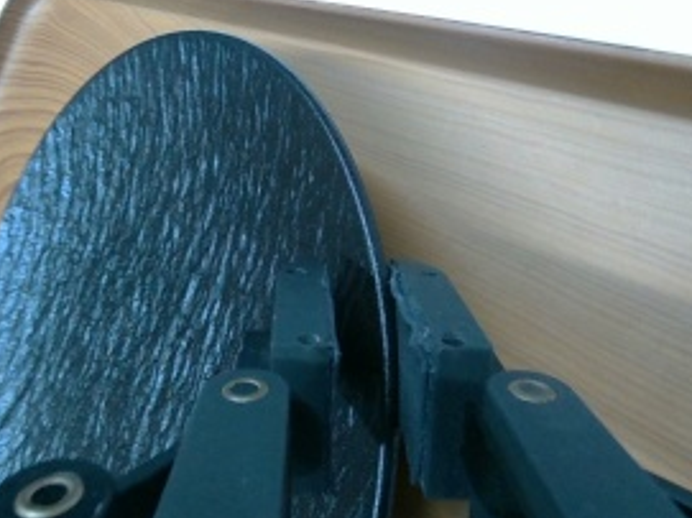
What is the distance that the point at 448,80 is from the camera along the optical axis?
14.5cm

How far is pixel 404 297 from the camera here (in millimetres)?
92

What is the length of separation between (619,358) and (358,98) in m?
0.10

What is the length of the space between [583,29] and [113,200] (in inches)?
5.88

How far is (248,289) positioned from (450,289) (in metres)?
0.06

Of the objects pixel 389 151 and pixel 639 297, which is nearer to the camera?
pixel 639 297

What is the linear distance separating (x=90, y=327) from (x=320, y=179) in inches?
4.23

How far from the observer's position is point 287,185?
0.14 meters

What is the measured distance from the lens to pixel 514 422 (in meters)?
0.07

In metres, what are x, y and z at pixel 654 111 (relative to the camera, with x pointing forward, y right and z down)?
(0.117, 0.062, -0.030)

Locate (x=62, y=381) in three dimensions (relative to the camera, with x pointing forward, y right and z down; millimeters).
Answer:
(185, -98, 43)

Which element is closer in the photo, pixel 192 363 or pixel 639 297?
pixel 639 297

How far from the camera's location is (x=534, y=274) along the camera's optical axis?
123 mm

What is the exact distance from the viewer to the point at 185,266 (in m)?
0.16

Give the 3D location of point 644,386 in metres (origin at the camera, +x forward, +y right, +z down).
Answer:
(0.108, 0.056, 0.024)

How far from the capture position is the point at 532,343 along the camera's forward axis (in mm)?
120

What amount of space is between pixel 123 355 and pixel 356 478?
0.357 feet

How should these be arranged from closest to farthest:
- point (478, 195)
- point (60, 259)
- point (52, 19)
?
point (478, 195) < point (60, 259) < point (52, 19)

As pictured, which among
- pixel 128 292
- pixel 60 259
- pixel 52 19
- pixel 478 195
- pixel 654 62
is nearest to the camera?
pixel 654 62

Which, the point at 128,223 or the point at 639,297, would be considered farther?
the point at 128,223

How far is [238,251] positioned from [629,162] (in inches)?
3.69

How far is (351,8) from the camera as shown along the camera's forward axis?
0.16 metres

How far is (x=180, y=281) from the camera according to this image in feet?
0.54
